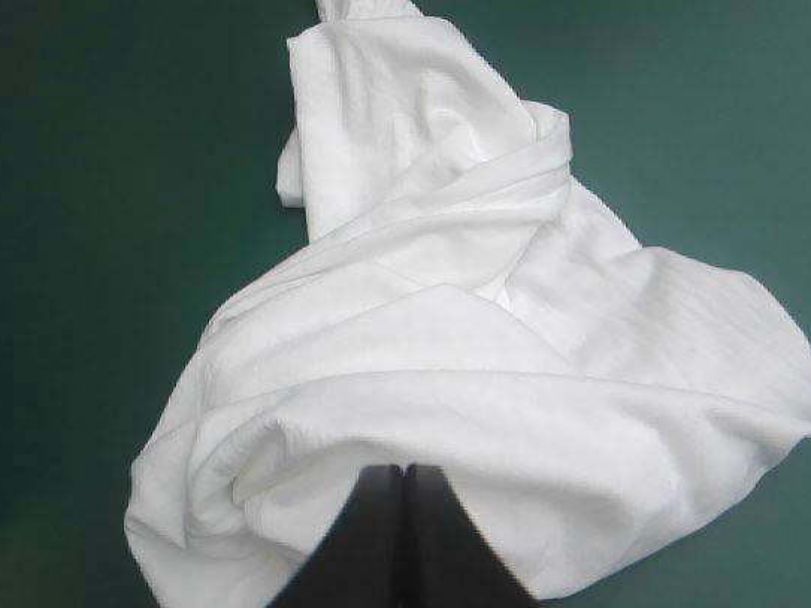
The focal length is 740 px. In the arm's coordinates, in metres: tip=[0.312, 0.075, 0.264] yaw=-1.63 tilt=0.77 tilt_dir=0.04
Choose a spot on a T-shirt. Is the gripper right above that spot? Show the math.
T-shirt: at (516, 330)
Going straight down, the gripper lands at: (436, 587)
Offset right in the picture ≈ 0.033 m
Offset up in the picture ≈ 0.099 m
Picture right, in the arm's axes = (cos(yaw), sin(yaw)) = (cos(-1.63), sin(-1.63)) = (-0.059, -0.998)
Picture up, in the arm's axes = (-sin(yaw), cos(yaw)) = (0.998, -0.059)
Move = offset right · picture right + offset up · picture up = 0.033 · (-0.059, -0.998) + 0.099 · (0.998, -0.059) = (0.097, -0.039) m
Goal = tip + move = (0.312, 0.075) + (0.097, -0.039) = (0.409, 0.036) m
Length of the move = √(0.097² + (-0.039)²) = 0.105 m
Lined up (within 0.02 m)? 0.105 ≥ 0.02, so no
